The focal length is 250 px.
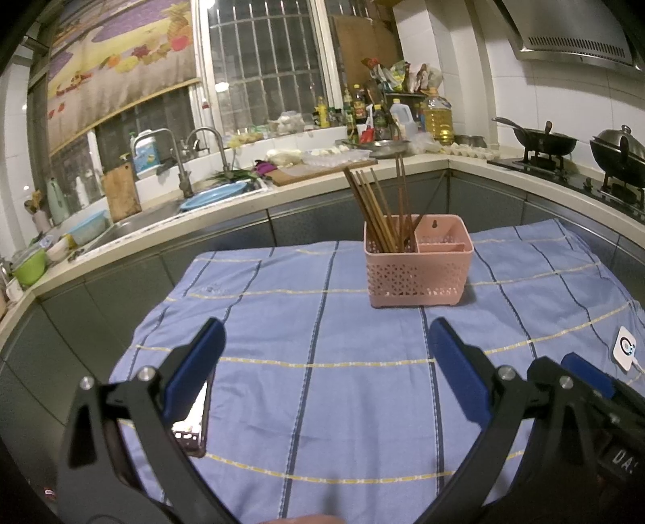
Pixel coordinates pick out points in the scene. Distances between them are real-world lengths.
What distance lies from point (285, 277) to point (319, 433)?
318 mm

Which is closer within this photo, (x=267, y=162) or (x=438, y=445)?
(x=438, y=445)

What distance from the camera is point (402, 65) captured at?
99.7 centimetres

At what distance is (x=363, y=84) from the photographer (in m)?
1.153

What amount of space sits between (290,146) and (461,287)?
107.3cm

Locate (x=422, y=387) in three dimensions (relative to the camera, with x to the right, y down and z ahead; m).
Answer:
(0.118, 0.163, 0.260)

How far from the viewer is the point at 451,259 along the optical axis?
1.051ft

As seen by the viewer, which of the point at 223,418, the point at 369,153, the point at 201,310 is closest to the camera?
the point at 223,418

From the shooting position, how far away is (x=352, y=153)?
0.888 meters

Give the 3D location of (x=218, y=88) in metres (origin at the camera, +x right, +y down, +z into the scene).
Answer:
(-0.605, -0.933, 1.066)

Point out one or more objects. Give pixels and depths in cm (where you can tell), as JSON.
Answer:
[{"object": "pink perforated utensil basket", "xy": [419, 274], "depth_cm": 34.4}, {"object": "cable", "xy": [625, 351]}, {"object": "blue checked cloth", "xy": [302, 323], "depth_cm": 38.1}, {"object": "phone", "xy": [194, 427], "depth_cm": 22.7}, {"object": "sink", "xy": [161, 214], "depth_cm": 80.6}]

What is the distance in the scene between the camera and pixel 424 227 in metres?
0.400

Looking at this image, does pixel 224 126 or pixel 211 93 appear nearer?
pixel 211 93

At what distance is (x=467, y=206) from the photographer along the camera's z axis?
879 mm

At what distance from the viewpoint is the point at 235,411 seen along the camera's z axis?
0.839ft

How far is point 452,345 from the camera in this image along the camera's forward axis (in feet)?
0.273

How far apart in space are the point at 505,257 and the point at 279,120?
1.137 metres

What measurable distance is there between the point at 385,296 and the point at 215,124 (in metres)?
1.242
